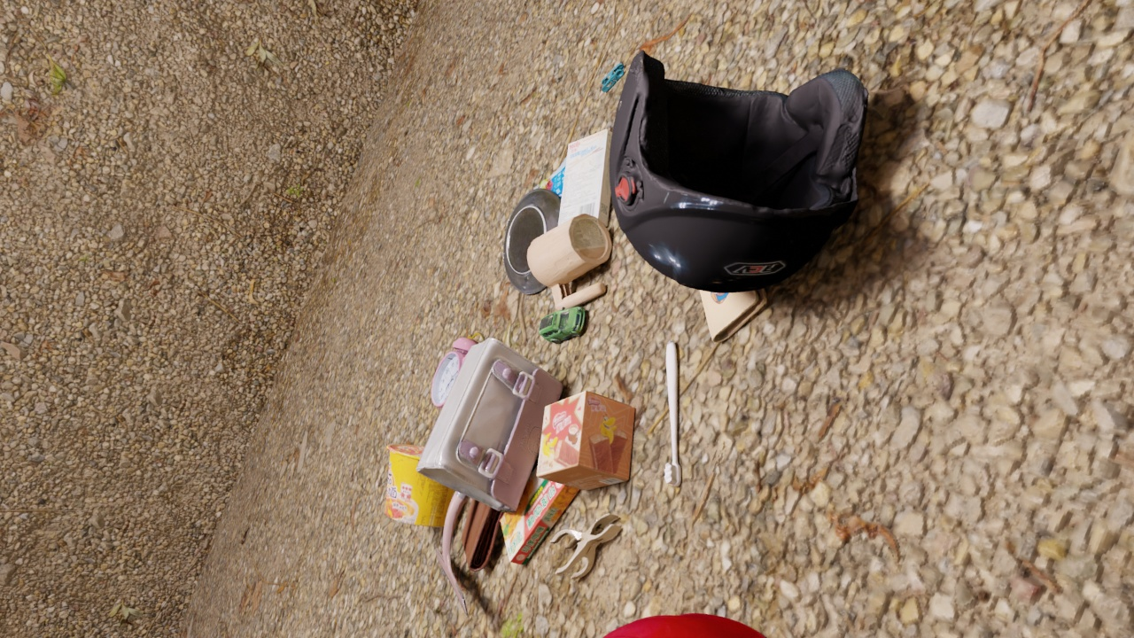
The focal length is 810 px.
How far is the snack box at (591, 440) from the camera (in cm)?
100.0
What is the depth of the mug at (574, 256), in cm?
119.3
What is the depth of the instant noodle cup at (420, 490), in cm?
131.9
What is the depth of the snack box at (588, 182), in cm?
125.1
